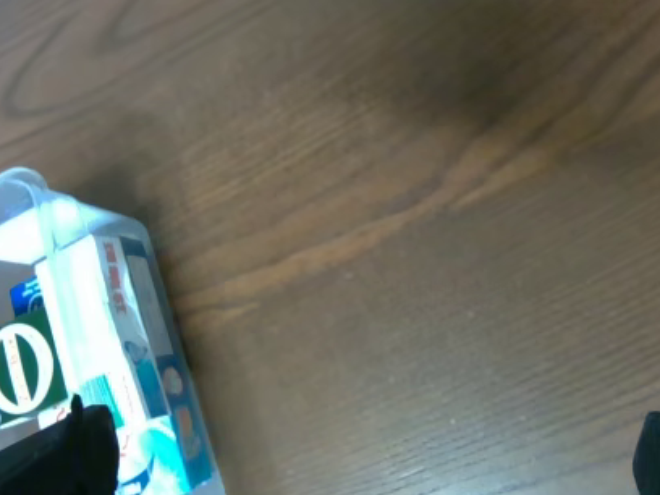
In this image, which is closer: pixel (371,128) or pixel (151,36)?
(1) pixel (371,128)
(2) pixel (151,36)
1
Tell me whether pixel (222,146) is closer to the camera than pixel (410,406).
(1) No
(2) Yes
1
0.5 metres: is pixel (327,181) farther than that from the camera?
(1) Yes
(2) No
2
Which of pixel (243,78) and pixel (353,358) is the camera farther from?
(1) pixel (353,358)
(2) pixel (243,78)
2
